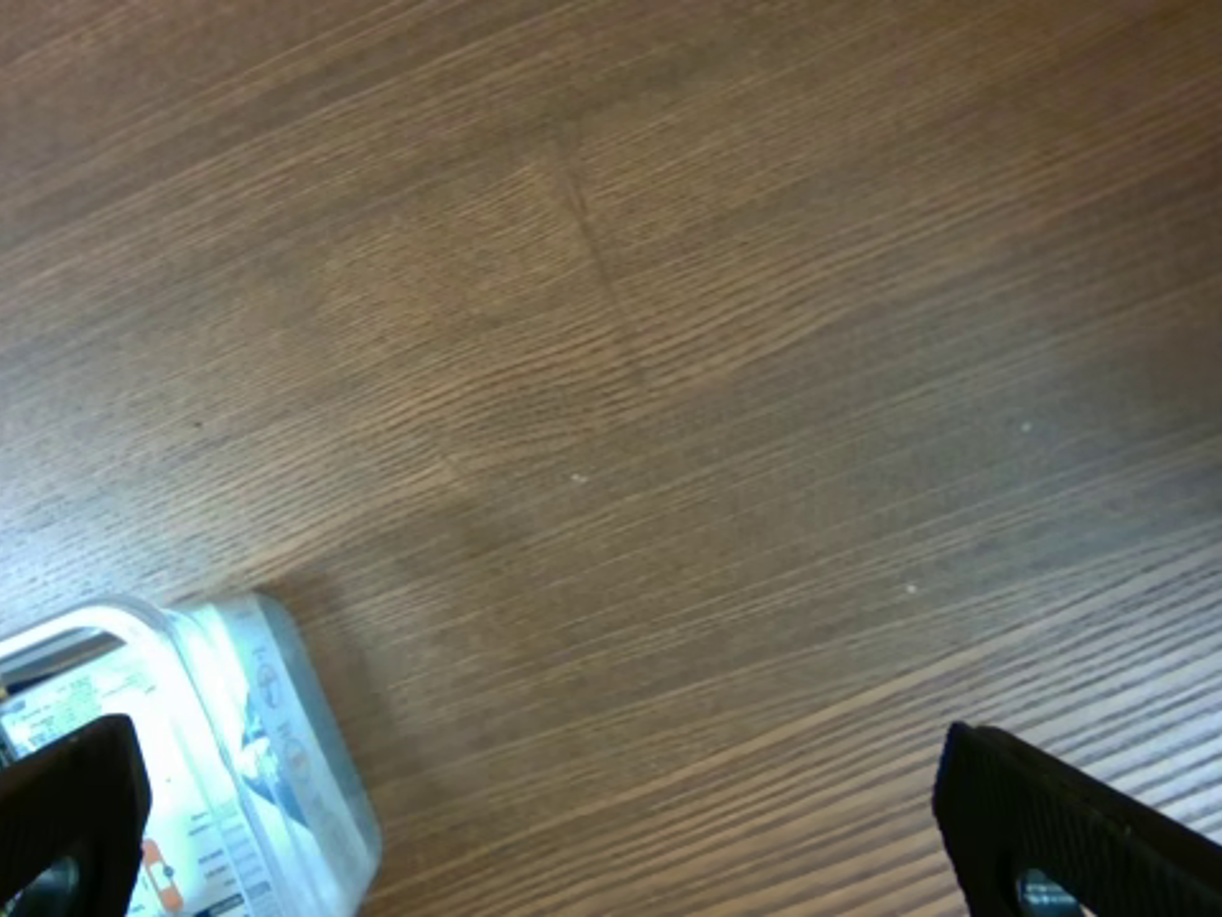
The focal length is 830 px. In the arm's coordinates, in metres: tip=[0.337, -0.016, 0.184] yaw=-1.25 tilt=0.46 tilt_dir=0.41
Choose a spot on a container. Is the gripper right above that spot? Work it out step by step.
Container: at (260, 849)
Where the gripper would land: (589, 572)
Error right in the picture ≈ -0.100 m
Error up in the picture ≈ -0.081 m
Picture right, in the arm's axes = (cos(yaw), sin(yaw)) = (cos(-1.25), sin(-1.25)) = (0.315, -0.949)
Picture up, in the arm's axes = (-sin(yaw), cos(yaw)) = (0.949, 0.315)
Move = error right * picture right + error up * picture up = -0.100 * (0.315, -0.949) + (-0.081) * (0.949, 0.315) = (-0.108, 0.069) m
Target = tip + move = (0.337, -0.016) + (-0.108, 0.069) = (0.229, 0.053) m
Distance to move = sqrt((-0.108)^2 + 0.069^2) = 0.128 m
Lined up (within 0.02 m)? 0.128 >= 0.02, so no
